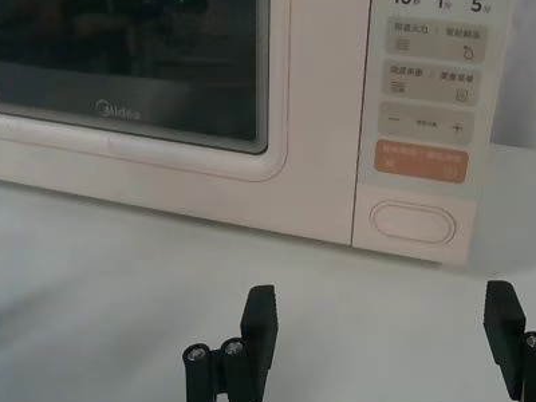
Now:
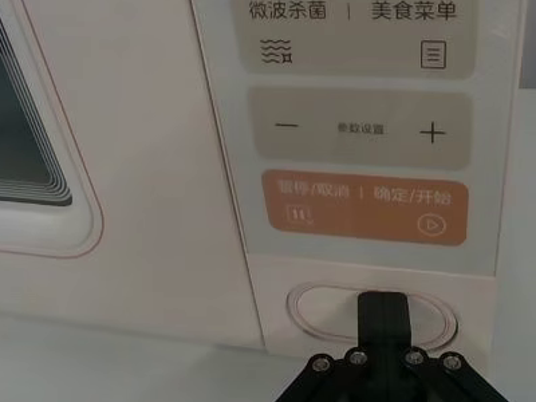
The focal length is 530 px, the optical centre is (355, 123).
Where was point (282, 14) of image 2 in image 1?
[403, 72]
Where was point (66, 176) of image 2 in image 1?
[270, 138]
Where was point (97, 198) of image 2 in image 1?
[285, 149]
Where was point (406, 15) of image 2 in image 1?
[453, 78]
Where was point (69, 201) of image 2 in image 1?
[263, 151]
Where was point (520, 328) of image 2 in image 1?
[483, 256]
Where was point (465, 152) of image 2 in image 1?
[469, 137]
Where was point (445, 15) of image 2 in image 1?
[468, 80]
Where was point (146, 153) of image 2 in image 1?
[322, 127]
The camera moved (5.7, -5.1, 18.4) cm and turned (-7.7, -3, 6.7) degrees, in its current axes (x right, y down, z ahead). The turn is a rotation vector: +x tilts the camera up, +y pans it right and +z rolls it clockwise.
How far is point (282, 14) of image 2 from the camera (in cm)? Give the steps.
Match in image 1: (403, 72)
Lens distortion: small
Corrected for the turn = (403, 72) rotated by (7.7, 3, -6.7) degrees = (422, -9)
Disparity in x = 422 - 282 = 140 px
Pixels from centre = 422 - 355 = 67 px
Depth = (focal length * move right - pixels from centre * move ahead) / disparity = (530 * 5.7 - 67 * 18.4) / 140 = (3021 - 1232.8) / 140 = 1788.2 / 140 = 12.8 cm
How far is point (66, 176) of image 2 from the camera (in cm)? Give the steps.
Match in image 1: (270, 138)
Lens distortion: small
Corrected for the turn = (270, 138) rotated by (7.7, 3, -6.7) degrees = (296, 75)
Disparity in x = 296 - 66 = 230 px
Pixels from centre = 296 - 355 = -59 px
Depth = (focal length * move right - pixels from centre * move ahead) / disparity = (530 * 5.7 - (-59) * 18.4) / 230 = (3021 - (-1085.6)) / 230 = 4106.6 / 230 = 17.9 cm
